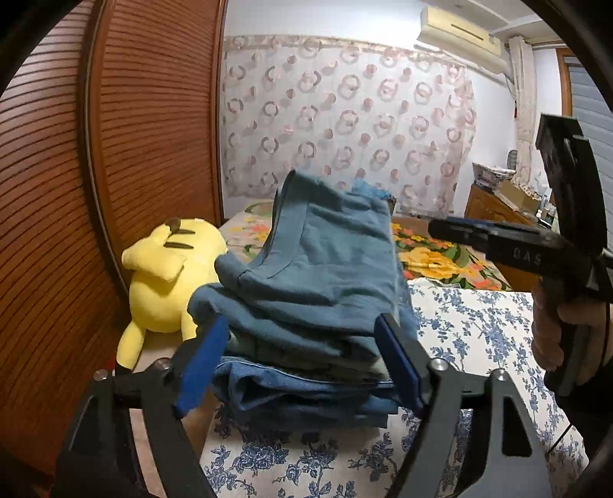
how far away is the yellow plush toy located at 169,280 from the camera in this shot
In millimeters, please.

409 millimeters

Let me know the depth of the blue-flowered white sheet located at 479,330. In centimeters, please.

28.9 centimeters

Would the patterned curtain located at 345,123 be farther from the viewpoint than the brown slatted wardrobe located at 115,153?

yes

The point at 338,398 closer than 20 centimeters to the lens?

yes

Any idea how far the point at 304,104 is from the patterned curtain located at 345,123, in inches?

14.3 inches

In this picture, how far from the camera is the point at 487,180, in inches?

60.3 inches

